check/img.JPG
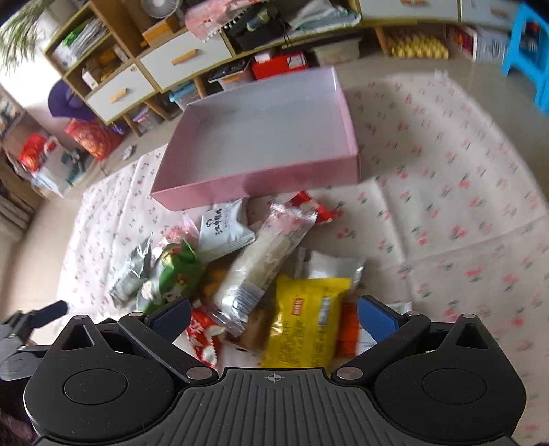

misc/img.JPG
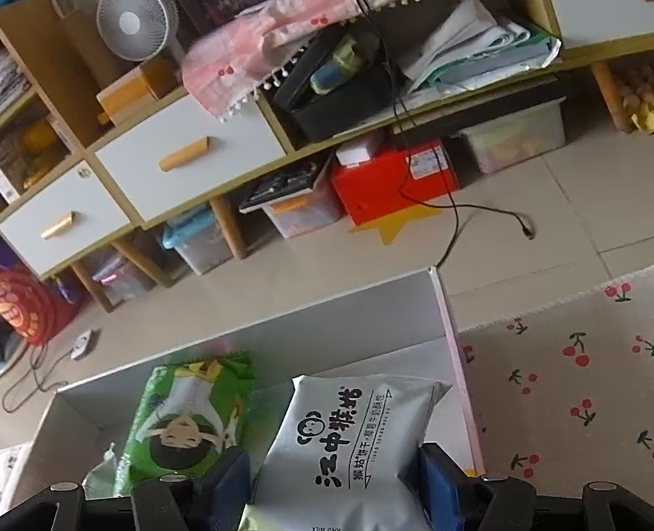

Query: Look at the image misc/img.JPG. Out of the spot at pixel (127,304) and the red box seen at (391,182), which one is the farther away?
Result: the spot at pixel (127,304)
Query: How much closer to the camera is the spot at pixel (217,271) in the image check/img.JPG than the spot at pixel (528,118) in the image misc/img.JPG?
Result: 628 mm
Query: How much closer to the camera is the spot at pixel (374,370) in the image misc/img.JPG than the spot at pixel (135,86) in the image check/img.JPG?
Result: 649 mm
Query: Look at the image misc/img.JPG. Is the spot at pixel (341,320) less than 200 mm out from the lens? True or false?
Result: false
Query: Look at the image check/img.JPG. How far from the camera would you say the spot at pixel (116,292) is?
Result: about 268 mm
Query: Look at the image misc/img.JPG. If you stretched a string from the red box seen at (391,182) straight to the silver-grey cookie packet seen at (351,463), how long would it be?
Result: about 855 mm
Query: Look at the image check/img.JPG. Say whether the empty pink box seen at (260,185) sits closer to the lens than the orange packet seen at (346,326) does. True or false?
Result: false
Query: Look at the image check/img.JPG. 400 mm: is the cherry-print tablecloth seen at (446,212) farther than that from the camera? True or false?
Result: false
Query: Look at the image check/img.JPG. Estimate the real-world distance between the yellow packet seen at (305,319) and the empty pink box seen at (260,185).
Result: about 149 mm
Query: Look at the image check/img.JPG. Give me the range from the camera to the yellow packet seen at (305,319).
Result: about 196 mm
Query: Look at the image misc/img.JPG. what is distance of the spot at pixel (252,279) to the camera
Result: about 1047 mm
